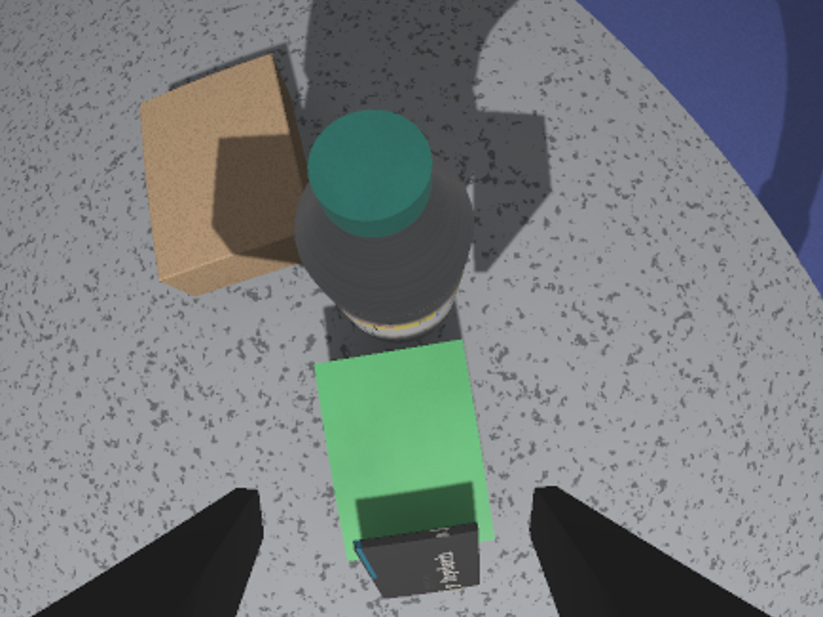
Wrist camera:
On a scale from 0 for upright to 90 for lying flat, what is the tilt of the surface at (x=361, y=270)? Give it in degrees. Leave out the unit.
29
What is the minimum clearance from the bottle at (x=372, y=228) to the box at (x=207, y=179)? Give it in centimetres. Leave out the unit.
1.1
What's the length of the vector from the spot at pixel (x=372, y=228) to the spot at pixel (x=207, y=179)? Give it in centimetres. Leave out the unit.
14.4
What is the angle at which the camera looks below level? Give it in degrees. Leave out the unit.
80
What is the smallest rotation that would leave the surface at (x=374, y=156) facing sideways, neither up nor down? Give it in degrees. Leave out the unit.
90
